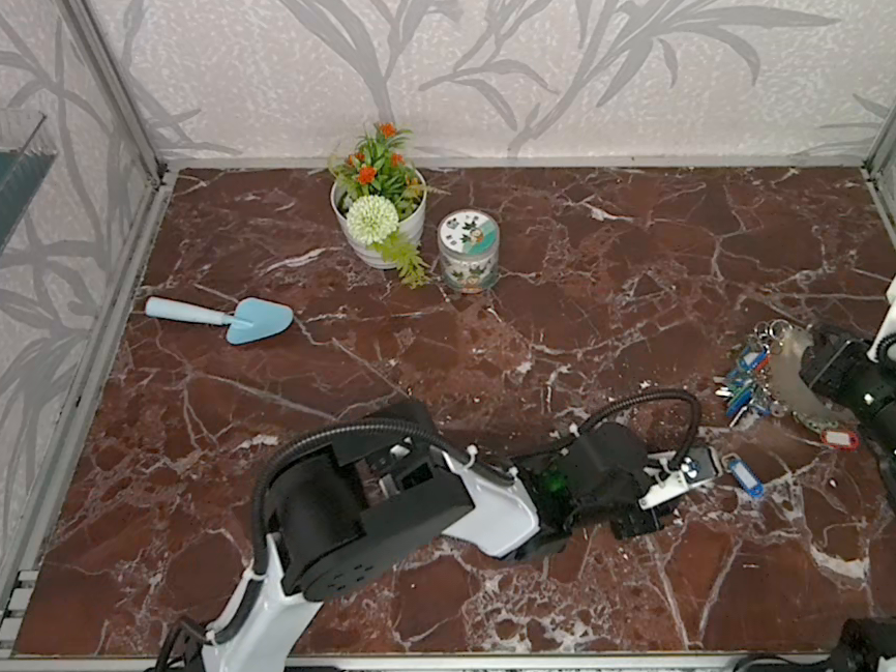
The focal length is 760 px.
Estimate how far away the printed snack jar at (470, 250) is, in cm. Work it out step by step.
Edge pixels: (470, 209), (470, 291)
True size ≈ 11.4 cm
Size in the image = 291 - 209 = 82 px
Distance = focal length × true size / size in the image = 760 × 11.4 / 82 = 105.7 cm
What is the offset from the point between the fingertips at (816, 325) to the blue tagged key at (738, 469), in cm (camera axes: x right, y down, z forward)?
-5.5, 18.3, 8.9
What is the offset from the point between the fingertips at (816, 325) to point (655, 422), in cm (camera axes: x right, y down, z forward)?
-14.4, 13.8, 13.3
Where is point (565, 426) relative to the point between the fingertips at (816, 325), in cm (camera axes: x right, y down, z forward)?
-25.7, 14.2, 13.2
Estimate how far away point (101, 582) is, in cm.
83.6
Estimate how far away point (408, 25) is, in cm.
109.5
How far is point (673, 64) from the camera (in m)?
1.156
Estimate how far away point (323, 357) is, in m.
1.017
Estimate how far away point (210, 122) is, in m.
1.225
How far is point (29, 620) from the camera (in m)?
0.811
